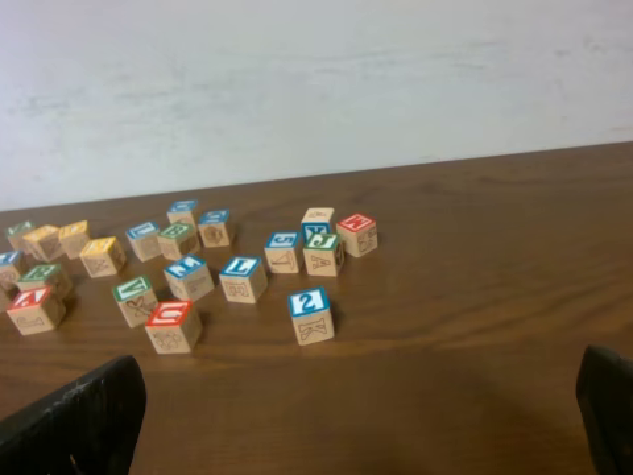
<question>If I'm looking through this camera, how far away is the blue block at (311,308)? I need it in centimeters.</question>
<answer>32.9 cm</answer>
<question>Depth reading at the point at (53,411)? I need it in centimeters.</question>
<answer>7.3 cm</answer>
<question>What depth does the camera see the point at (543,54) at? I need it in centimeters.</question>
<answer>51.6 cm</answer>
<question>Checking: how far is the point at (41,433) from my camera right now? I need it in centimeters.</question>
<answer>6.9 cm</answer>
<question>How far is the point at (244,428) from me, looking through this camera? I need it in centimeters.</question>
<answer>28.5 cm</answer>
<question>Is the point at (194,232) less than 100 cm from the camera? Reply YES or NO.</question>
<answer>YES</answer>
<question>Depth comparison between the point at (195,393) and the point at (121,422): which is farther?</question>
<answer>The point at (195,393)</answer>
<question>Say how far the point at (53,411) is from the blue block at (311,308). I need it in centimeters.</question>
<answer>26.0 cm</answer>
